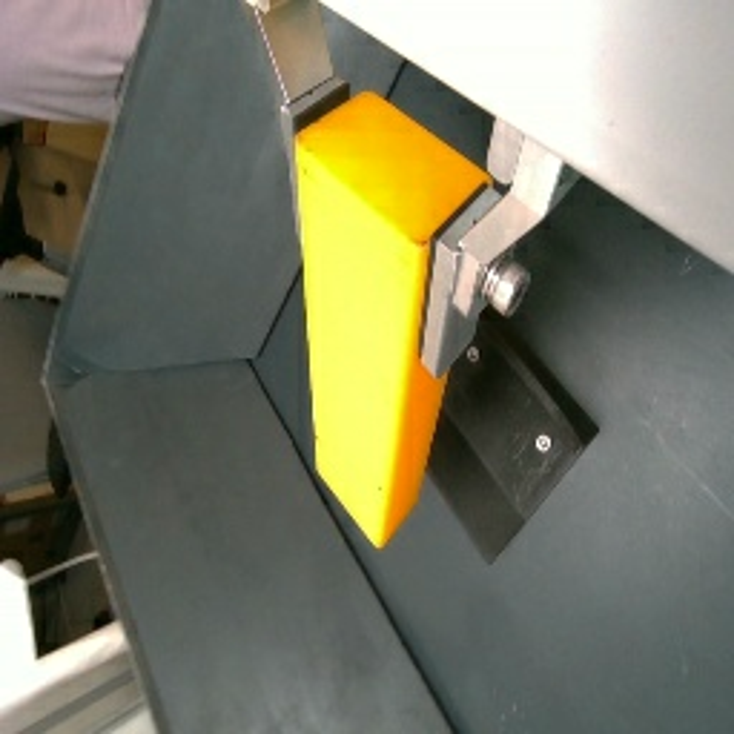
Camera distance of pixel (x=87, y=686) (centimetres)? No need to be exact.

about 42cm

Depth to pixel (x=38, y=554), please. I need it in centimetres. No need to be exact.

about 280cm

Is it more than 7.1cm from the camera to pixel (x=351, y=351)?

yes

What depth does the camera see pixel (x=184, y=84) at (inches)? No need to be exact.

about 16in

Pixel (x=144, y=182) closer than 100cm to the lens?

yes

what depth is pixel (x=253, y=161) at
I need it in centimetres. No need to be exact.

about 44cm

